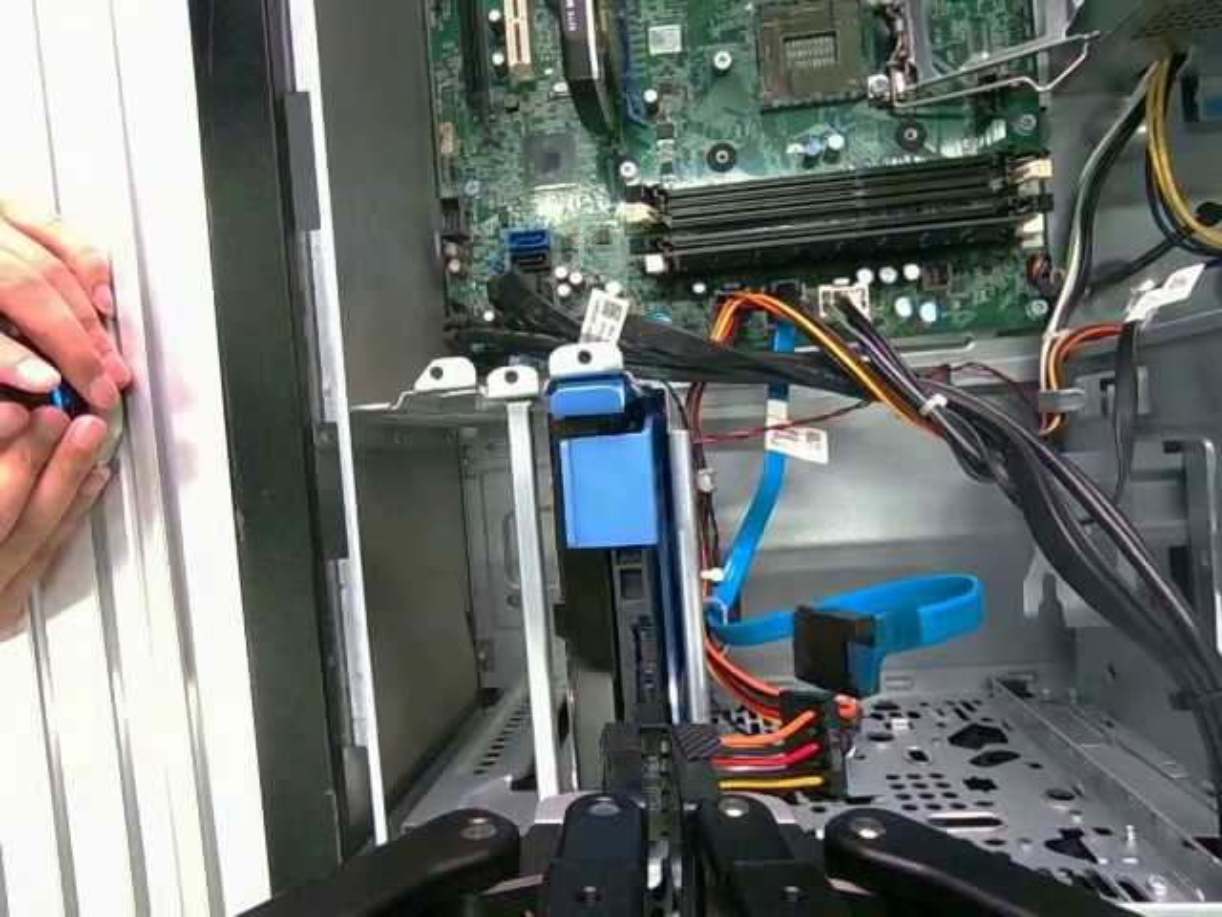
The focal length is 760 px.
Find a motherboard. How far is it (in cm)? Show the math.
Position in the image: (676, 153)
Edge pixels: (440, 168), (1045, 168)
Span in the image = 1045 - 440 = 605 px
Real span ≈ 23.9 cm
Depth = focal length · real span / span in the image = 760 · 23.9 / 605 = 30.0 cm
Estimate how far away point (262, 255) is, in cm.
16.9
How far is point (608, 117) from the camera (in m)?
0.281
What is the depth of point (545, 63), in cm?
31.5
